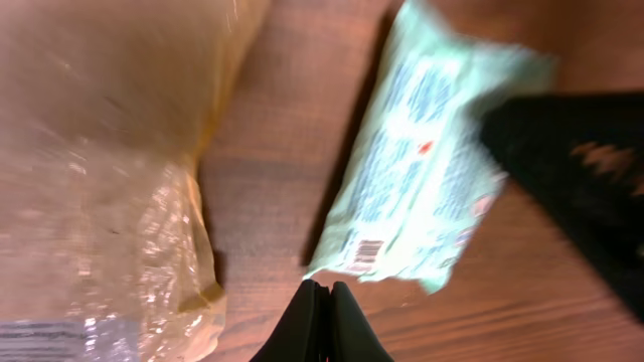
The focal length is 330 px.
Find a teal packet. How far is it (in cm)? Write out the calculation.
Location: (424, 181)
Edges: (370, 279), (477, 40)
Size in the image = sqrt((477 - 370)^2 + (279 - 40)^2) = 262 px
Physical size ≈ 12.9 cm
Distance from the camera = focal length * physical size / size in the image = 330 * 12.9 / 262 = 16.2 cm
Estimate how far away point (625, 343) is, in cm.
27.7
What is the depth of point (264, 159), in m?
0.143
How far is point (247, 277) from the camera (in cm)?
16.6
